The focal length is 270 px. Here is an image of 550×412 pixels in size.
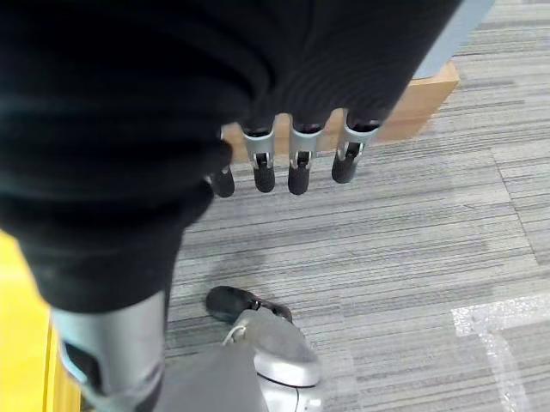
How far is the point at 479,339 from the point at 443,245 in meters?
0.201

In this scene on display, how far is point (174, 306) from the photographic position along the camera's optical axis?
1.864ft

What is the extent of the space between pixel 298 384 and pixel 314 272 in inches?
13.39

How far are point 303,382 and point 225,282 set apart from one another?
0.338 m

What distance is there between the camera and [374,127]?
0.127 meters

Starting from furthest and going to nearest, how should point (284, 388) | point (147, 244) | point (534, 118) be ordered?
1. point (534, 118)
2. point (284, 388)
3. point (147, 244)

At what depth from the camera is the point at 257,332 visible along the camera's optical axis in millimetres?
306

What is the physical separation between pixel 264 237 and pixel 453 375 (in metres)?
0.461

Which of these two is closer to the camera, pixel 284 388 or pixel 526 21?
pixel 284 388

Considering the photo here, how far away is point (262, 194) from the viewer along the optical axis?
643 mm

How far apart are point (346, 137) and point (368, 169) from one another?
579 millimetres

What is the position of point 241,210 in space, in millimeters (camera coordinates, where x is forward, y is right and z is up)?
(629, -49, 22)

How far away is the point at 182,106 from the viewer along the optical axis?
2.24 inches

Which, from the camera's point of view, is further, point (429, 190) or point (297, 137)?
point (429, 190)

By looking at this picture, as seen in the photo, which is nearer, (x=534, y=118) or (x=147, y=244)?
(x=147, y=244)

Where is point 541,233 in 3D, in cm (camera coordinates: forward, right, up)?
(62.7, 65.3, -3.1)

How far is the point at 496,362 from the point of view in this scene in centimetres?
53.7

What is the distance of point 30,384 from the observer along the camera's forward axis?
14.20 inches

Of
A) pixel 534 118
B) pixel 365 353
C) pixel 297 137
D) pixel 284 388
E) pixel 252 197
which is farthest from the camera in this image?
pixel 534 118

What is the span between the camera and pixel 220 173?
0.203 m

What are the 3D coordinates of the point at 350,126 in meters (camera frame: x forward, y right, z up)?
(0.127, 0.041, 0.044)

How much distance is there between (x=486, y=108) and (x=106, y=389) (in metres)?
0.991

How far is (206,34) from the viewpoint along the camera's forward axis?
0.173 ft
